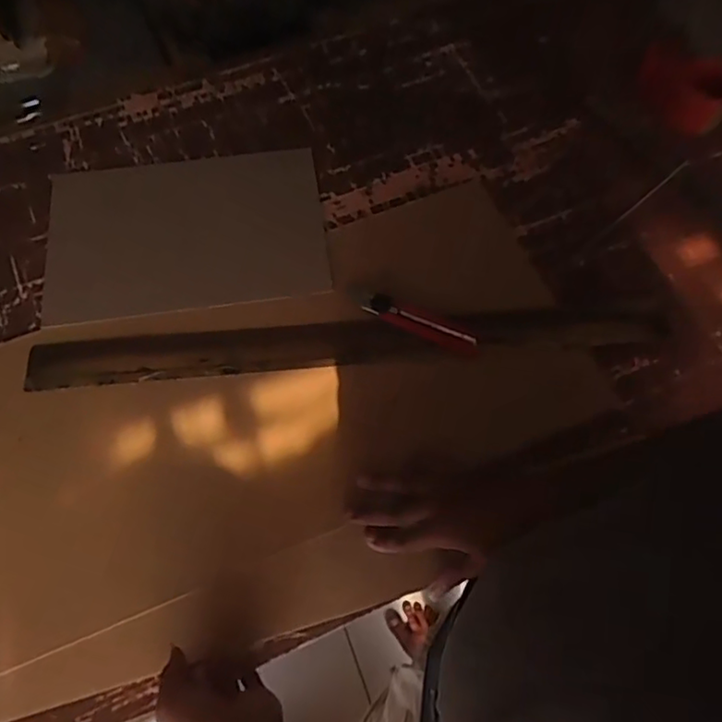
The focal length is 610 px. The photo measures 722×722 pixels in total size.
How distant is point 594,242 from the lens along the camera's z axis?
2.565 feet

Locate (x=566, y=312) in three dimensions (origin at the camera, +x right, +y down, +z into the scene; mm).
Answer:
(249, -59, 745)

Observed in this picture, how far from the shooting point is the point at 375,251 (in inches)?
30.78

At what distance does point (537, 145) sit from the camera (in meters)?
0.841

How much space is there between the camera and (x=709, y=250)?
2.609 ft

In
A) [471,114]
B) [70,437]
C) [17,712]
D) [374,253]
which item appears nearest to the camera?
[17,712]

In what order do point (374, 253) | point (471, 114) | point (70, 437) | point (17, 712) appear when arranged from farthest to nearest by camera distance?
1. point (471, 114)
2. point (374, 253)
3. point (70, 437)
4. point (17, 712)

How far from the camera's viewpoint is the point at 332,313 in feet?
2.392

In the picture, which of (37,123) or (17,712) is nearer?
(17,712)

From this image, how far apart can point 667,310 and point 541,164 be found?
0.252 metres

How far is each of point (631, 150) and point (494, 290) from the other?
29.4 centimetres

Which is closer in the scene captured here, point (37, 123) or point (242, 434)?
point (242, 434)

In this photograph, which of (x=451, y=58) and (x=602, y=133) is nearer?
(x=602, y=133)

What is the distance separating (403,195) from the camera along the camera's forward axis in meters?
0.816

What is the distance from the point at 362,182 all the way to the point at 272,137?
5.63 inches

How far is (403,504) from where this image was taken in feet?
1.982

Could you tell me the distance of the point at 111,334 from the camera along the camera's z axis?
0.712 meters

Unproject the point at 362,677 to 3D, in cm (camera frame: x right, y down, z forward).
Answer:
(0.3, 73.1, 141.9)

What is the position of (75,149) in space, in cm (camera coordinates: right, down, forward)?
(-39.8, -29.5, 85.5)

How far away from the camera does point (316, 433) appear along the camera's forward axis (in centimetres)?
67.4

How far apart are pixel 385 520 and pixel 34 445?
1.252 feet

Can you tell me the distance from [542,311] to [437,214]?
7.24 inches

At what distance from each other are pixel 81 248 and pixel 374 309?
0.388 m
